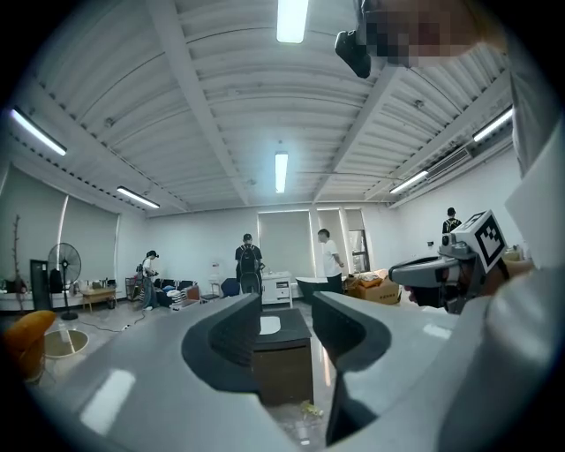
Between pixel (250,211) and pixel (209,163), how far is it?
A) 3.06 meters
B) 1.85 meters
C) 5.08 meters
D) 8.43 meters
B)
Which one's further back, pixel (209,163) or pixel (258,229)?
A) pixel (258,229)
B) pixel (209,163)
A)
Looking at this photo, what's the depth of pixel (197,298)?
A) 0.36 meters
B) 0.71 meters
C) 2.81 meters
D) 1.42 meters
C)
How far is pixel (168,270) from where the picture was taken?
A) 5.29 meters
B) 3.03 meters
C) 9.22 meters
D) 1.74 meters
B)
